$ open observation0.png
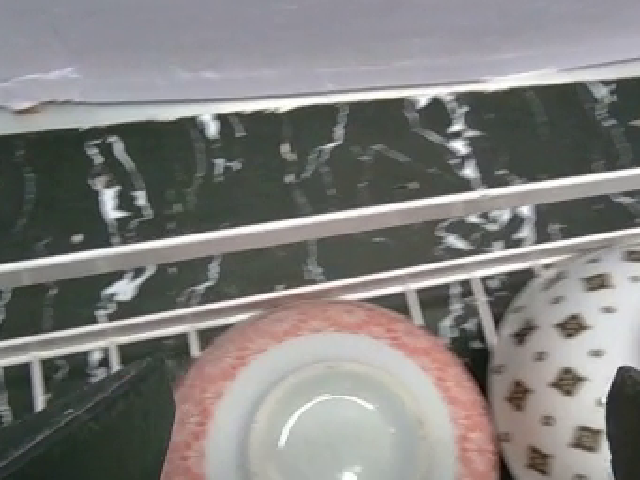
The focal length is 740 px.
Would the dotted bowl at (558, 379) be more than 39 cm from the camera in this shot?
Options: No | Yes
No
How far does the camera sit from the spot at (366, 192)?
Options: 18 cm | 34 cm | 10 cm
34 cm
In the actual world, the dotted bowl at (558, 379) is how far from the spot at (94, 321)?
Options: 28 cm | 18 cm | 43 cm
18 cm
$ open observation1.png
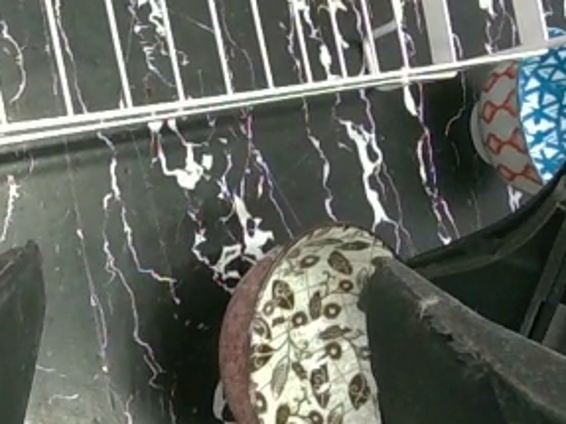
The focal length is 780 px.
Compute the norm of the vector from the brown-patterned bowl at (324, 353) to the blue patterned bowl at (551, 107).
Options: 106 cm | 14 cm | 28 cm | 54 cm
28 cm
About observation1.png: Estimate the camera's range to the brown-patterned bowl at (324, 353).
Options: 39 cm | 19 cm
39 cm
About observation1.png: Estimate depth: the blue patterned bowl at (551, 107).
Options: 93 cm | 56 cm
56 cm
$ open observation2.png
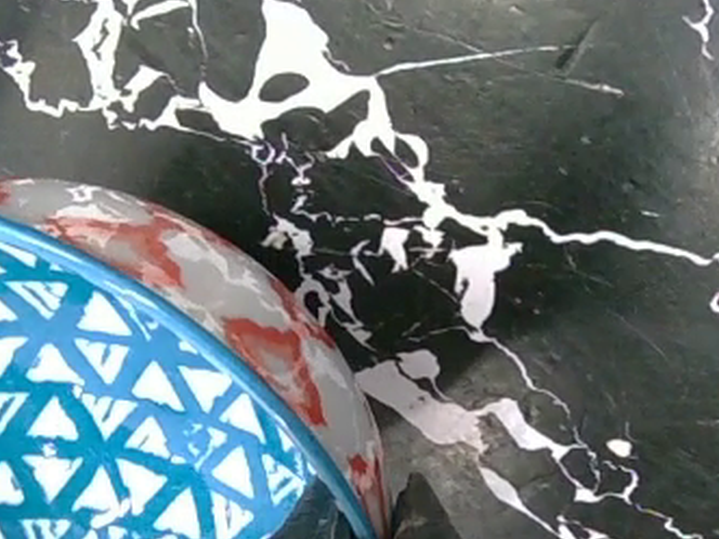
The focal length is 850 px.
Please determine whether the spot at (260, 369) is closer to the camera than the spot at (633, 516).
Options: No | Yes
Yes
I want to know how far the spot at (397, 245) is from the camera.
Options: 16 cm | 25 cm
16 cm
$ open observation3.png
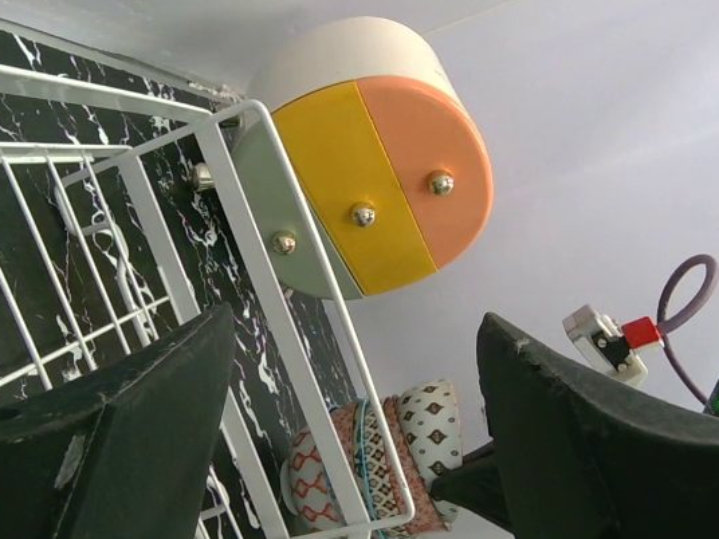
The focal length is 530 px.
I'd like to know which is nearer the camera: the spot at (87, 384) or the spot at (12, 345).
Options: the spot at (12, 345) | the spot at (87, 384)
the spot at (87, 384)
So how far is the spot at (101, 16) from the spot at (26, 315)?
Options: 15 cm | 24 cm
24 cm
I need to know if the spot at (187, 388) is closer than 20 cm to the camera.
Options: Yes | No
Yes
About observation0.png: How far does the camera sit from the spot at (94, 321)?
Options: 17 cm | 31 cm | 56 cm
31 cm
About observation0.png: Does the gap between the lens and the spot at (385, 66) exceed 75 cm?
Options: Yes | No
No
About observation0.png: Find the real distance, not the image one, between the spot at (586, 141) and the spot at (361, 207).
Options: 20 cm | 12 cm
12 cm
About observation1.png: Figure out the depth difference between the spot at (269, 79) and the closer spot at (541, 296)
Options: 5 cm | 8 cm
8 cm
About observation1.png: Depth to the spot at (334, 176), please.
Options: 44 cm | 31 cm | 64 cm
44 cm
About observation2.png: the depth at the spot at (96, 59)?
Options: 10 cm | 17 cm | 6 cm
17 cm
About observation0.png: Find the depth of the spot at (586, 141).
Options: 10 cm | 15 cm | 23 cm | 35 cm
35 cm
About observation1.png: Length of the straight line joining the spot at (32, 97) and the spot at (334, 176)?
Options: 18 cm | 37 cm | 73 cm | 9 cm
18 cm
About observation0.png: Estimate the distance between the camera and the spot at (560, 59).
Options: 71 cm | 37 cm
37 cm
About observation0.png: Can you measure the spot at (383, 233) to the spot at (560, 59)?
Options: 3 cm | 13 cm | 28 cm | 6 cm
13 cm
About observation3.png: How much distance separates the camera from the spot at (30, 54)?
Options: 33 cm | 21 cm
33 cm
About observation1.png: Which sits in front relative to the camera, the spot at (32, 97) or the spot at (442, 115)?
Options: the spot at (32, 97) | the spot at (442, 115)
the spot at (32, 97)
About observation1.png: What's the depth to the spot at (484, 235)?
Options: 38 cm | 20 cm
38 cm
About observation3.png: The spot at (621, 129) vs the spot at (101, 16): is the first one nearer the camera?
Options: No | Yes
No
